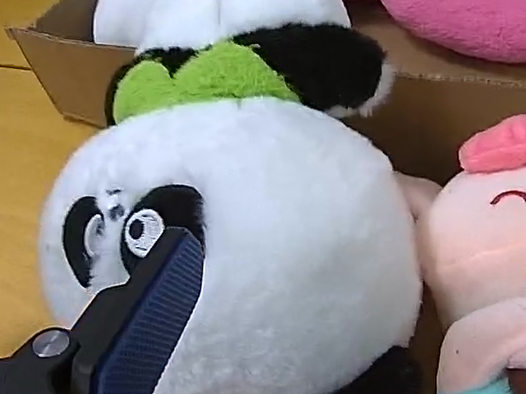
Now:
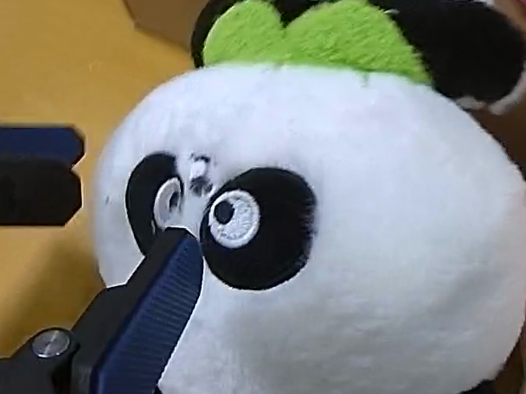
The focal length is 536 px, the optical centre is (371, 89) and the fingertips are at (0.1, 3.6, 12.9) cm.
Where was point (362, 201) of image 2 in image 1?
[240, 194]
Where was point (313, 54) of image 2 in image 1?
[196, 93]
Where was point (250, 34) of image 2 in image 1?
[146, 88]
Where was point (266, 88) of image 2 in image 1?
[159, 126]
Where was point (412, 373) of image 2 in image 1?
[315, 337]
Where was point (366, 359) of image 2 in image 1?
[269, 329]
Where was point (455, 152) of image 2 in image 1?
[318, 144]
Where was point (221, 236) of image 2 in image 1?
[137, 248]
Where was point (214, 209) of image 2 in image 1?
[128, 229]
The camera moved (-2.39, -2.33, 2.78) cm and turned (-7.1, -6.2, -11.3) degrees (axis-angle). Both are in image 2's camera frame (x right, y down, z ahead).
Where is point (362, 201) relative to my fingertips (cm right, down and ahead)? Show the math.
In image 1: (240, 194)
Lens distortion: small
With the camera's turn undone = (240, 194) rotated by (7.1, 6.2, 11.3) degrees = (290, 104)
Shift in y = 104 - 201 = -97 px
Pixels from centre = 104 - 89 = 15 px
Depth = (focal length × move down - pixels from centre × move ahead) / shift = (536 × (-2.33) - 15 × 2.78) / (-97) = (-1248.88 - 41.7) / (-97) = -1290.58 / (-97) = 13.3 cm
Right of the camera = (x - centre x) × depth / focal length = (362 - 371) × 13.3 / 536 = -0.2 cm
Down from the camera = (y - centre y) × depth / focal length = (201 - 89) × 13.3 / 536 = 2.8 cm
Offset = (right, down, depth) - fingertips = (-0.2, 2.8, 13.3) - (0.1, 3.6, 12.9) = (-0.3, -0.8, 0.4) cm
Is that point where the fingertips would close? maybe
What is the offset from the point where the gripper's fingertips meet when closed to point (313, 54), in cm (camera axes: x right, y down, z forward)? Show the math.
In image 1: (196, 93)
Lens distortion: small
With the camera's turn undone = (196, 93) rotated by (7.1, 6.2, 11.3) degrees = (265, -1)
Shift in y = -1 - 54 = -55 px
Pixels from centre = -1 - 89 = -90 px
Depth = (focal length × move down - pixels from centre × move ahead) / shift = (536 × (-2.33) - (-90) × 2.78) / (-55) = (-1248.88 - (-250.2)) / (-55) = -998.68 / (-55) = 18.2 cm
Right of the camera = (x - centre x) × depth / focal length = (313 - 371) × 18.2 / 536 = -2.0 cm
Down from the camera = (y - centre y) × depth / focal length = (54 - 89) × 18.2 / 536 = -1.2 cm
Offset = (right, down, depth) - fingertips = (-2.0, -1.2, 18.2) - (0.1, 3.6, 12.9) = (-2.1, -4.8, 5.3) cm
Is that point where the fingertips would close? no
